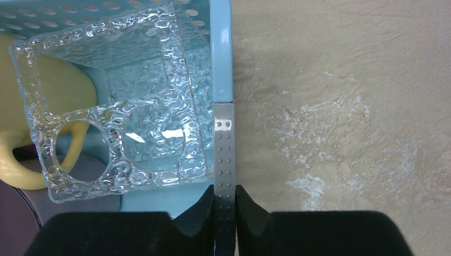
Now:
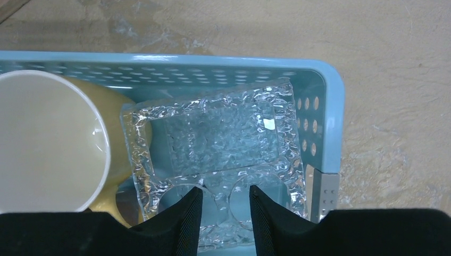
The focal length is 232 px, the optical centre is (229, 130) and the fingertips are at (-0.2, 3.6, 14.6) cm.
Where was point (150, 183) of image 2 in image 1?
[44, 119]
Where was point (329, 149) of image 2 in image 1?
[218, 69]
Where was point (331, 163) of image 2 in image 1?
[221, 89]
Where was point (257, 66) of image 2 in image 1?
out of view
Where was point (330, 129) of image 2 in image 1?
[219, 45]
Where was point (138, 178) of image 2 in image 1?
[32, 114]
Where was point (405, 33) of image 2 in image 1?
out of view
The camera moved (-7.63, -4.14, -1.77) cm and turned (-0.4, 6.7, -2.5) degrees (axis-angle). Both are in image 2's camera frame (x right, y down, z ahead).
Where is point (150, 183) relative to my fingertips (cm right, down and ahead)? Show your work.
Match in image 1: (44, 119)
Lens distortion: small
Corrected for the turn = (44, 119) rotated by (0.4, -6.7, 2.5) degrees = (-4, 106)
Parallax in x = -4 - 150 = -154 px
Pixels from centre = -4 - 229 = -233 px
Depth = (focal length * move right - pixels from centre * move ahead) / parallax = (232 * (-7.63) - (-233) * (-1.77)) / (-154) = (-1770.16 - 412.41) / (-154) = -2182.57 / (-154) = 14.2 cm
Right of the camera = (x - centre x) * depth / focal length = (150 - 229) * 14.2 / 232 = -4.8 cm
Down from the camera = (y - centre y) * depth / focal length = (183 - 130) * 14.2 / 232 = 3.2 cm
From the fingertips = (right, down, depth) - fingertips = (-4.8, 3.2, 14.2) - (-0.2, 3.6, 14.6) = (-4.6, -0.4, -0.4) cm
If I closed now, would that point be between the fingertips? maybe
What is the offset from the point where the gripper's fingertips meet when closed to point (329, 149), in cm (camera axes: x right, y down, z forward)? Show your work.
Match in image 1: (218, 69)
Lens distortion: small
Corrected for the turn = (218, 69) rotated by (0.4, -6.7, 2.5) degrees = (193, 66)
Parallax in x = 193 - 329 = -136 px
Pixels from centre = 193 - 229 = -36 px
Depth = (focal length * move right - pixels from centre * move ahead) / parallax = (232 * (-7.63) - (-36) * (-1.77)) / (-136) = (-1770.16 - 63.72) / (-136) = -1833.88 / (-136) = 13.5 cm
Right of the camera = (x - centre x) * depth / focal length = (329 - 229) * 13.5 / 232 = 5.8 cm
Down from the camera = (y - centre y) * depth / focal length = (149 - 130) * 13.5 / 232 = 1.1 cm
From the fingertips = (right, down, depth) - fingertips = (5.8, 1.1, 13.5) - (-0.2, 3.6, 14.6) = (6.0, -2.5, -1.1) cm
If I closed now, would that point be between the fingertips? no
